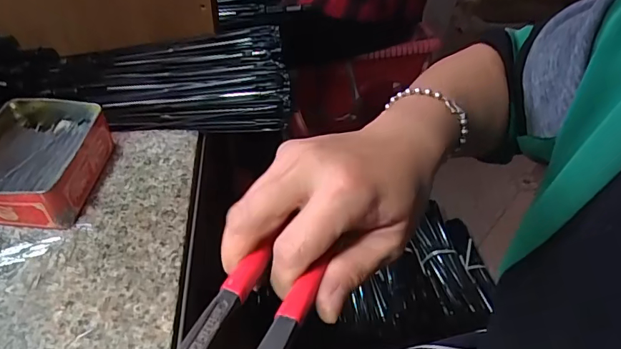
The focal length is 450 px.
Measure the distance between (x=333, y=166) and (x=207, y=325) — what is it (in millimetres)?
89

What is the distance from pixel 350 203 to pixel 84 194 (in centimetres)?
29.9

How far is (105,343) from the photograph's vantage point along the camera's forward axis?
31.2 centimetres

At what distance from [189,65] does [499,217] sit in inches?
47.36

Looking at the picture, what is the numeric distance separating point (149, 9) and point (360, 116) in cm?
81.9

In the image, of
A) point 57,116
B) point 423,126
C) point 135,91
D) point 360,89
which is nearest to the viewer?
point 423,126

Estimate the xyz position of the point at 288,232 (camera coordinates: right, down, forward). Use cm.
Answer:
(-1.0, 2.6, 20.2)

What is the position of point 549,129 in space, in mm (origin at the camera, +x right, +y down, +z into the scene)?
(166, -32, 326)

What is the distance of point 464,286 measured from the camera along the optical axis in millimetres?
1088

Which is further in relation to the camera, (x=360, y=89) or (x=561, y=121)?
(x=360, y=89)

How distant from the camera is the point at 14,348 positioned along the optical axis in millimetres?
305

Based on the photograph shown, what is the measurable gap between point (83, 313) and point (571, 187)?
346 millimetres

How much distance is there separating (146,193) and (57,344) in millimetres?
146

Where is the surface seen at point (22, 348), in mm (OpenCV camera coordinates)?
(-203, 123, 305)

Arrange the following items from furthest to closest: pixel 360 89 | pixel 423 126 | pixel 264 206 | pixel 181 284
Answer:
pixel 360 89 → pixel 181 284 → pixel 423 126 → pixel 264 206

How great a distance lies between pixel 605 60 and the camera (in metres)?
0.28

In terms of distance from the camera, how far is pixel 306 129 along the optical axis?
1356mm

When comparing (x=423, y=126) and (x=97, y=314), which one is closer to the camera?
(x=423, y=126)

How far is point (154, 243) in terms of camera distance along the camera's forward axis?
1.217ft

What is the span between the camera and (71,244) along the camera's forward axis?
1.201 feet

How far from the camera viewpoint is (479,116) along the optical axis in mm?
340

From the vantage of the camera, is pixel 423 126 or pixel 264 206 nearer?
pixel 264 206

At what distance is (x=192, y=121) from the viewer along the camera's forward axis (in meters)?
0.47
